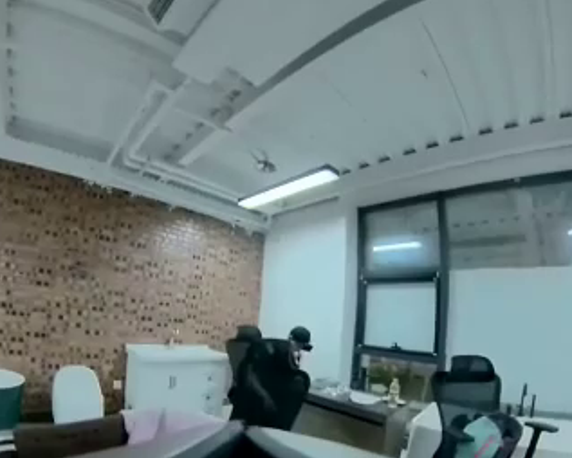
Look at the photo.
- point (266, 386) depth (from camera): 55.1 inches
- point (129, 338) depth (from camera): 99.8 inches
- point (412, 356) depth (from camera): 99.0 inches
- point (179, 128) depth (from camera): 99.8 inches
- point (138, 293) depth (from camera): 106.2 inches
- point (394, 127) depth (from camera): 96.4 inches
